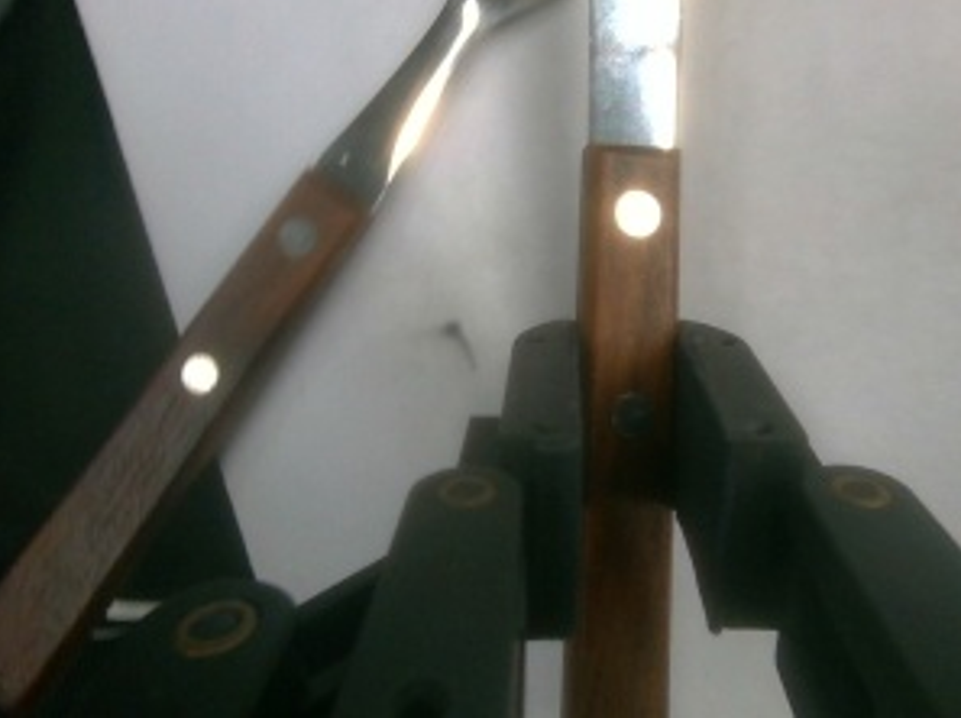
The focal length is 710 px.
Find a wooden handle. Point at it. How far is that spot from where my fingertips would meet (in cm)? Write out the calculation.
Where the fingertips would meet: pixel (617, 371), depth ≈ 11.2 cm
Wooden handle: pixel (37, 619), depth ≈ 11.4 cm
Forward = object depth - fingertip depth = 11.4 - 11.2 = 0.2 cm
Right of the fingertips ≈ -9.4 cm
Down from the fingertips ≈ 4.1 cm
Total distance = √(forward² + right² + down²) = √(0.2² + (-9.4)² + 4.1²) = 10.3 cm
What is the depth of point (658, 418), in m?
0.087
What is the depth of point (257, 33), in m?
0.124
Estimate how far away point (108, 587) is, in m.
0.115
